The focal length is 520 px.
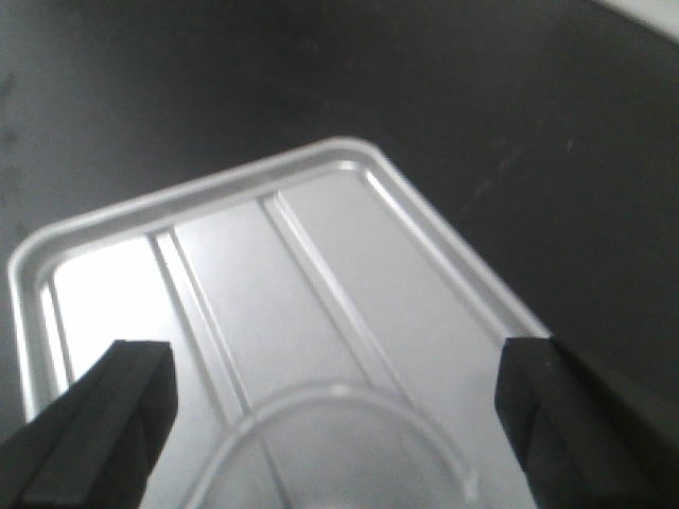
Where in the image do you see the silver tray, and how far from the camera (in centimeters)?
(277, 276), 18.6 centimeters

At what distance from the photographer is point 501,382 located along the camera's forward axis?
0.353 ft

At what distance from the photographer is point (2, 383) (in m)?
0.157

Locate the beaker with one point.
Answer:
[340,457]

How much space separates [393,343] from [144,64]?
8.52 inches

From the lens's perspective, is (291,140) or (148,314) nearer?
(148,314)

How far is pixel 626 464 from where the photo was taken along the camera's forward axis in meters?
0.073

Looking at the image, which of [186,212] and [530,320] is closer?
[530,320]

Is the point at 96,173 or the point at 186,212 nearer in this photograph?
the point at 186,212

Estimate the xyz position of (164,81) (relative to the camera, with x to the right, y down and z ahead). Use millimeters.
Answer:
(-92, -83, 278)

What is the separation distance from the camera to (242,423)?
149 mm

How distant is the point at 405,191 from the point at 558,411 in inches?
5.20

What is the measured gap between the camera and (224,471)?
0.460 feet

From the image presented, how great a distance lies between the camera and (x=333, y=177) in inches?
8.79

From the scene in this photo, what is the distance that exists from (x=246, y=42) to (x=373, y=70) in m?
0.079

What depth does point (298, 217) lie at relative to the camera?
0.206 metres

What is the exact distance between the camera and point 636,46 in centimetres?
32.2

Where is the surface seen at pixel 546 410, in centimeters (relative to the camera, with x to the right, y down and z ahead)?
(3.3, 2.8, 8.5)

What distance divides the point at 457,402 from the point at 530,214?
3.68 inches
